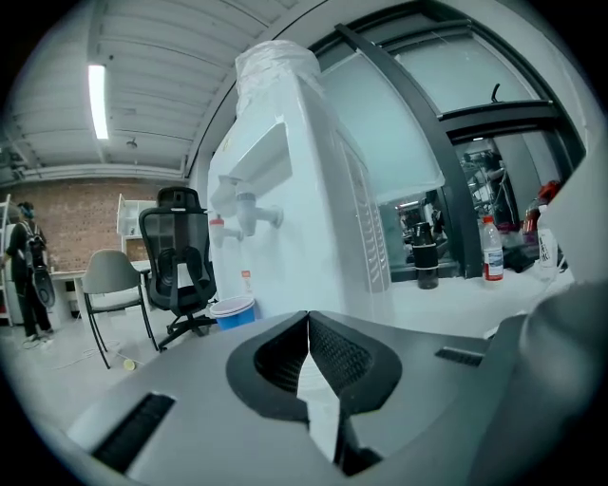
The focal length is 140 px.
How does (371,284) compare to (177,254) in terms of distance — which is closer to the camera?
(371,284)

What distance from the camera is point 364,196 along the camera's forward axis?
0.217 metres

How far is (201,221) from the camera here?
88.3 cm

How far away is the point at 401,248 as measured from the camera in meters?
0.748

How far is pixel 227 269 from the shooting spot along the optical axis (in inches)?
10.53

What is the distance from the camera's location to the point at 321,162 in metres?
0.114

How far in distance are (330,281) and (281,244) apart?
0.312ft

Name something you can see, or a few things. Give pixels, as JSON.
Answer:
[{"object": "dispenser", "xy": [294, 190]}]

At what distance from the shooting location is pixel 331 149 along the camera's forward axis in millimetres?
139

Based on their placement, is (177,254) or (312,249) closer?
(312,249)

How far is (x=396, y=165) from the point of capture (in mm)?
595

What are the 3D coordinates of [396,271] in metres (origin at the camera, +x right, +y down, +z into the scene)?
(0.418, 0.136, 0.586)

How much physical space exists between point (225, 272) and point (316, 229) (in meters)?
0.245

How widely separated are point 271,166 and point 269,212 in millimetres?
71

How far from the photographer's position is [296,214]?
16.6 centimetres

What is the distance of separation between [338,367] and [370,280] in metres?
0.129

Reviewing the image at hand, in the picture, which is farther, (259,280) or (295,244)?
(259,280)

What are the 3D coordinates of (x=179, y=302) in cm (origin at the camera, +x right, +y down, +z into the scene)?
(-79.9, 38.1, 69.4)
